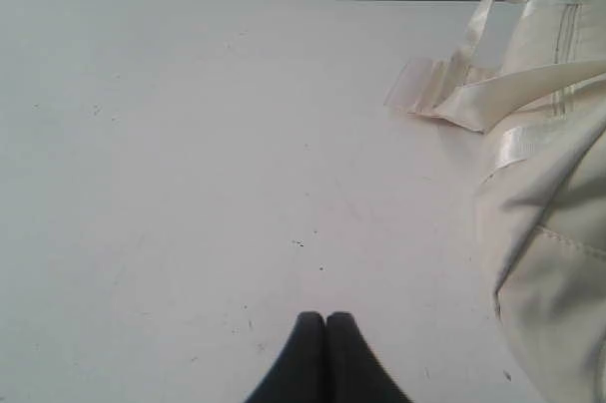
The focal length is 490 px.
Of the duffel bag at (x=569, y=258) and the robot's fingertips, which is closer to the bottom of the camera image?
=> The robot's fingertips.
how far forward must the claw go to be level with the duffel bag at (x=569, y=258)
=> About 10.5 centimeters.
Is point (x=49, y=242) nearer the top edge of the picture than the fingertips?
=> Yes.
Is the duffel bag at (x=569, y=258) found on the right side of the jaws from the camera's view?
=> Yes.
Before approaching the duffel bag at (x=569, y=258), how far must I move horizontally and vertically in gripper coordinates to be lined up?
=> 11.3 centimeters right and 2.6 centimeters down.
